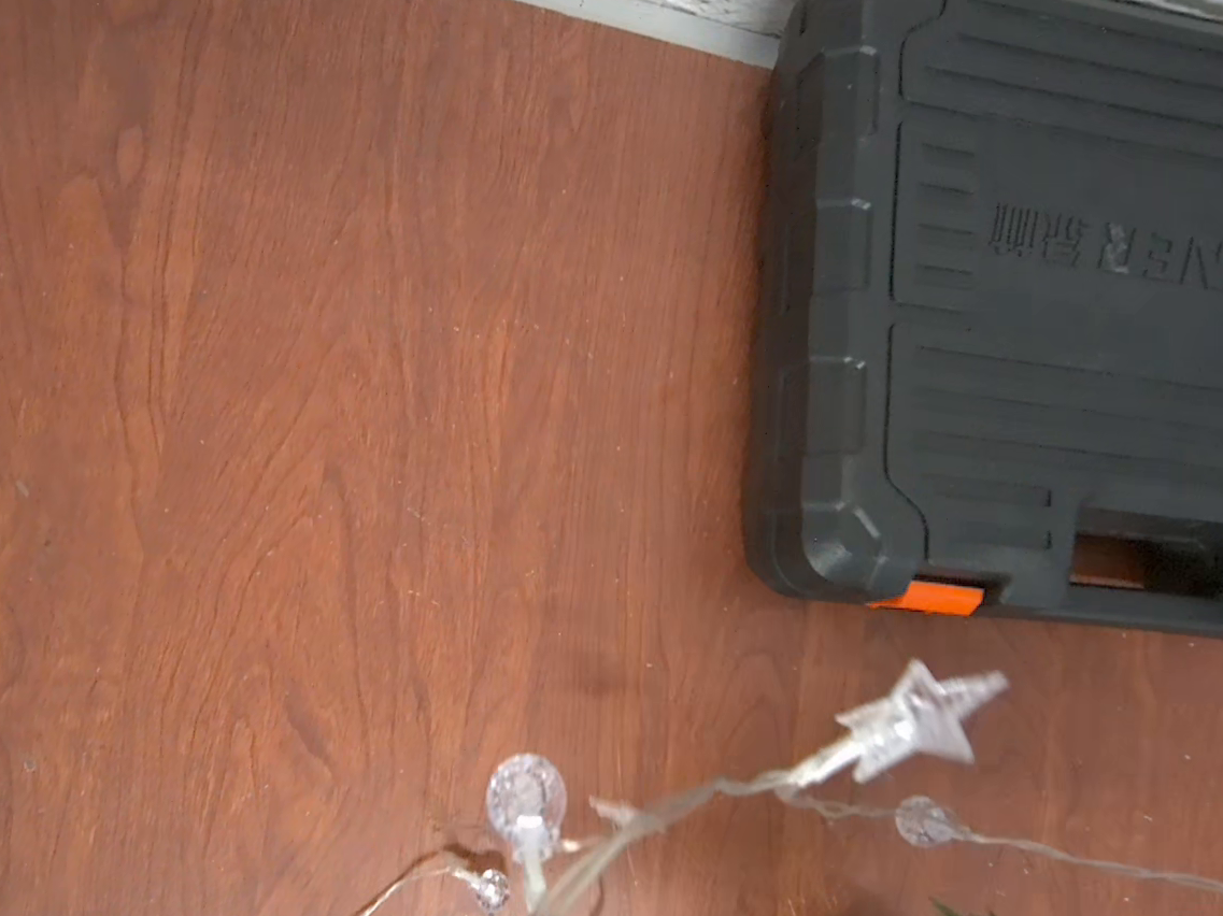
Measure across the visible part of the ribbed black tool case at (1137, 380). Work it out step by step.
True span ~ 27.0 cm
Opposite edges: (1115, 625), (1171, 16)
Span in the image = sqrt((1171 - 1115)**2 + (625 - 16)**2) = 612 px
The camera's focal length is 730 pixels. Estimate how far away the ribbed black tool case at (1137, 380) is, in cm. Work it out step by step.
Distance = focal length * true span / span in the image = 730 * 27.0 / 612 = 32.2 cm
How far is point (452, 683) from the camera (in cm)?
35.3
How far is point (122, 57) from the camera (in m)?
0.357
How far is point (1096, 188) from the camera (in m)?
0.330
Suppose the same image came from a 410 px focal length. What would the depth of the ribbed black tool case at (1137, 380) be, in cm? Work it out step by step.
Distance = focal length * true span / span in the image = 410 * 27.0 / 612 = 18.1 cm
